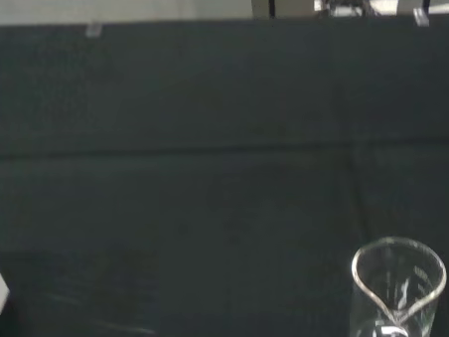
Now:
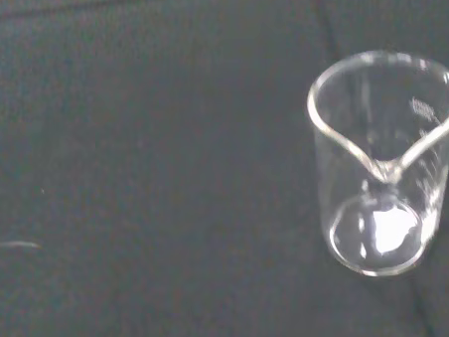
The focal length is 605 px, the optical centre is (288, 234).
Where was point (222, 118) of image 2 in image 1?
[280, 251]
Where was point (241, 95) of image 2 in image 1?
[294, 235]
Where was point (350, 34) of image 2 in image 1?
[372, 196]
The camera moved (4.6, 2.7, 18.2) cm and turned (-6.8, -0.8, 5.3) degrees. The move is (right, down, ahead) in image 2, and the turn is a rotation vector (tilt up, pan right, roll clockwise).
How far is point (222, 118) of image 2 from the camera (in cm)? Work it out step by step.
Match in image 1: (280, 251)
Lens distortion: small
With the camera's turn undone = (280, 251) rotated by (6.8, 0.8, -5.3) degrees = (287, 179)
Shift in x = 287 - 222 = 65 px
Pixels from centre = 287 - 288 = -1 px
Depth = (focal length * move right - pixels from centre * move ahead) / shift = (605 * 4.6 - (-1) * 18.2) / 65 = (2783 - (-18.2)) / 65 = 2801.2 / 65 = 43.1 cm
